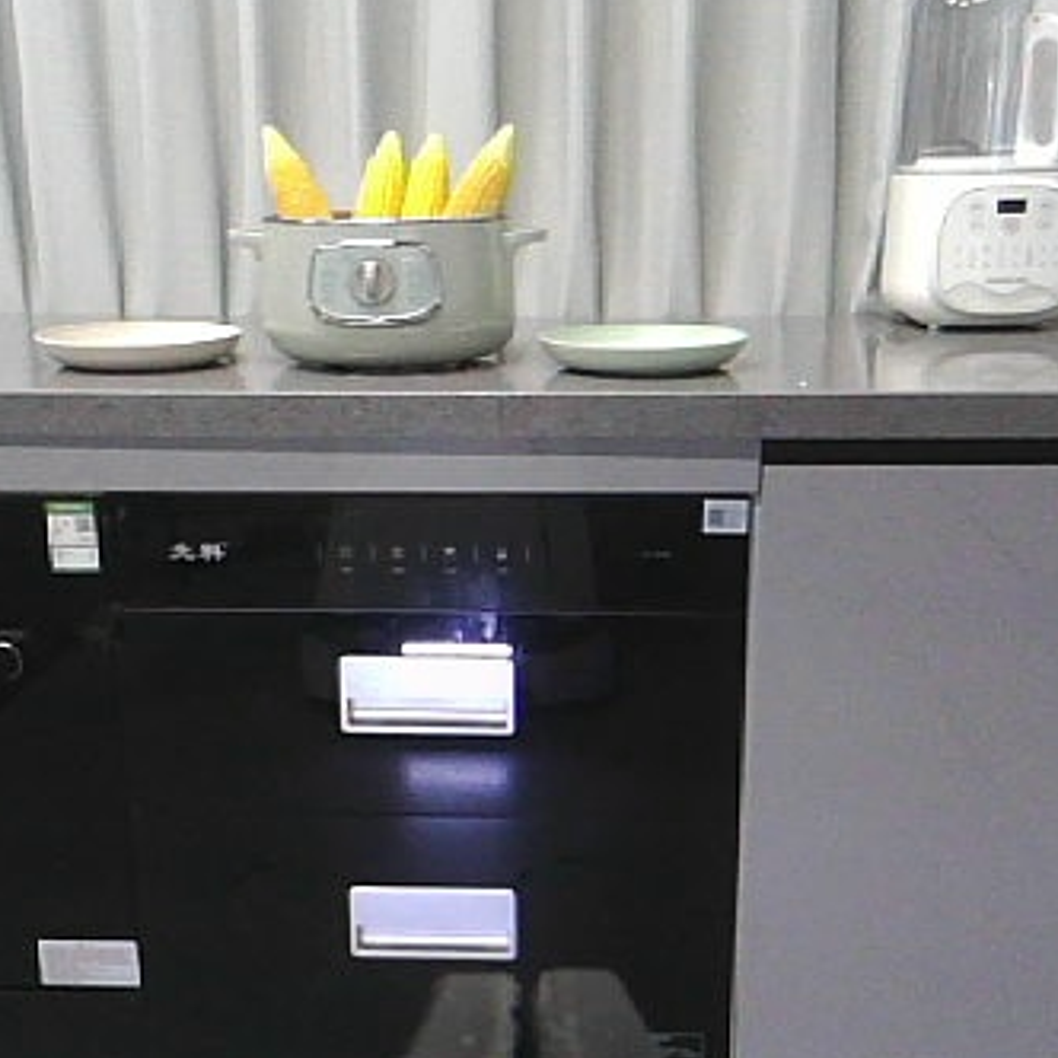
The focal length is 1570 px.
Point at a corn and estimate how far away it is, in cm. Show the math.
Position in the image: (485, 180)
Endpoints: (468, 214), (515, 135)
Size in the image = √((515 − 468)² + (214 − 135)²) = 92 px
Actual size ≈ 8.7 cm
Distance = focal length × actual size ÷ size in the image = 1570 × 8.7 ÷ 92 = 148.5 cm
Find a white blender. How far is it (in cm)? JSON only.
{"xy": [983, 250], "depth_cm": 169.3}
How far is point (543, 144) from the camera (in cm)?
188.9
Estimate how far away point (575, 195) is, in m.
1.88
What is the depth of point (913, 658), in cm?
141.6
